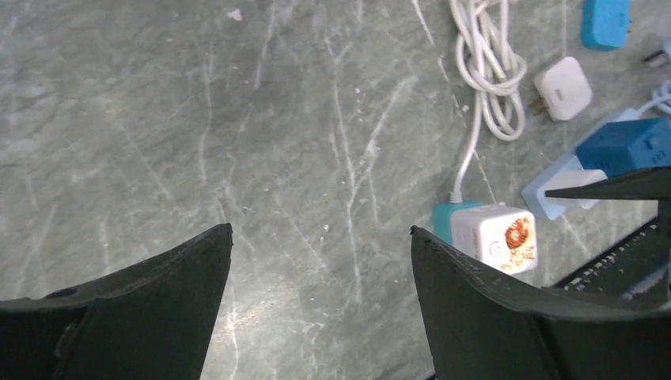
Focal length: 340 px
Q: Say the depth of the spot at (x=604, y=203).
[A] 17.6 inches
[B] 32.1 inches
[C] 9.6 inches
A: [A]
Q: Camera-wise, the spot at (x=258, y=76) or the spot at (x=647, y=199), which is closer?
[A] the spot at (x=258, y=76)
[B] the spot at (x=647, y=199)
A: [B]
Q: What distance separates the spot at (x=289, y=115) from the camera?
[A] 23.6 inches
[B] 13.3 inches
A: [B]
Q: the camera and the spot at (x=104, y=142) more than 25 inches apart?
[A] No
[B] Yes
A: [A]
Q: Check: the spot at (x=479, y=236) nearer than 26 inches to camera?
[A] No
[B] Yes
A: [B]
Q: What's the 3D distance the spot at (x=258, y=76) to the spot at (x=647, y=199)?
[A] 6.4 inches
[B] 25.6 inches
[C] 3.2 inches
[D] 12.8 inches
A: [D]
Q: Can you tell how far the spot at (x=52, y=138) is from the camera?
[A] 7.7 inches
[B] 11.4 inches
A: [B]
